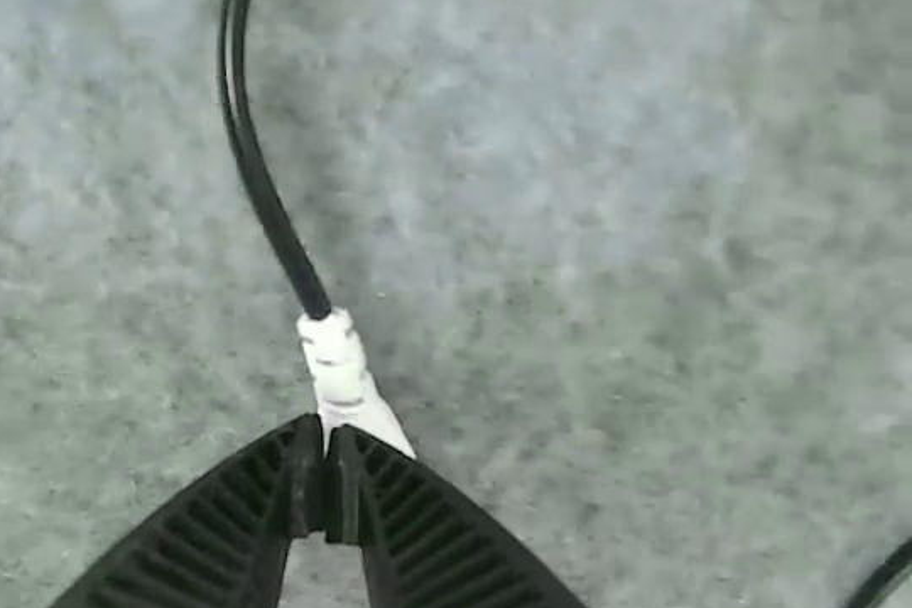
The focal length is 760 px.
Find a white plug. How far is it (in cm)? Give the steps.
Location: (342, 372)
Edge pixels: (317, 405), (372, 379)
Size in the image = √((372 - 317)² + (405 - 379)²) = 61 px
True size ≈ 1.1 cm
Depth = focal length · true size / size in the image = 760 · 1.1 / 61 = 13.7 cm
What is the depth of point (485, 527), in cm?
10.2
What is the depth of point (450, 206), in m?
0.123
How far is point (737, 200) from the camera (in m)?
0.124
